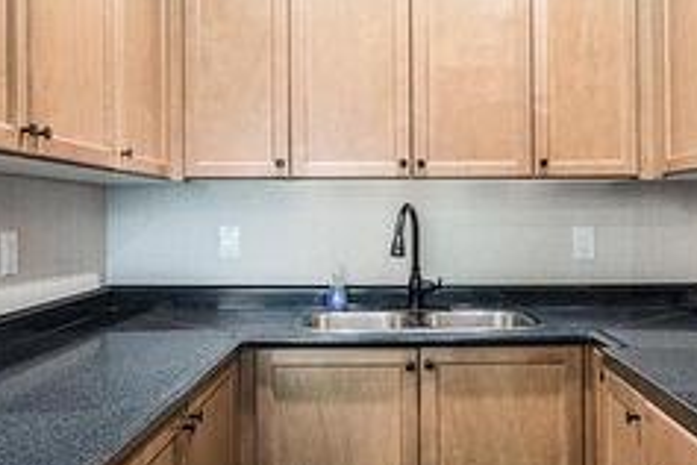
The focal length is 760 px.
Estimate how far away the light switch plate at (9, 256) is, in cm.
198.9
